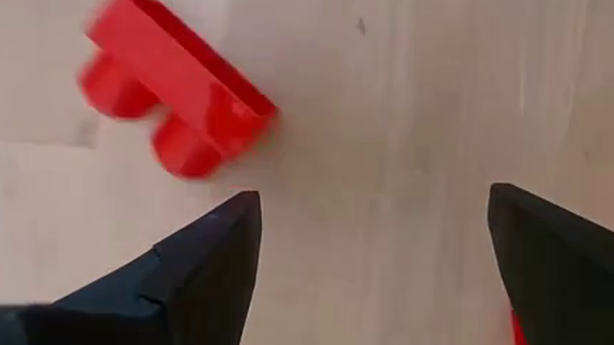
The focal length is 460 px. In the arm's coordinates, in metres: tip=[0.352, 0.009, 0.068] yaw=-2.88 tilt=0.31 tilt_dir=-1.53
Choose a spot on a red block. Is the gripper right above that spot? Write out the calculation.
Red block: pixel (154, 68)
Where the gripper would land: (339, 182)
Error right in the image ≈ -0.059 m
Error up in the image ≈ 0.040 m
Image right, in the arm's axes = (cos(yaw), sin(yaw)) = (cos(-2.88), sin(-2.88)) = (-0.966, -0.259)
Image up, in the arm's axes = (-sin(yaw), cos(yaw)) = (0.259, -0.966)
Move = error right × image right + error up × image up = -0.059 × (-0.966, -0.259) + 0.040 × (0.259, -0.966) = (0.067, -0.023) m
New position = tip + move = (0.352, 0.009) + (0.067, -0.023) = (0.419, -0.014) m
Distance to move = √(0.067² + (-0.023)²) = 0.071 m
Lined up (within 0.02 m)? 0.071 ≥ 0.02, so no
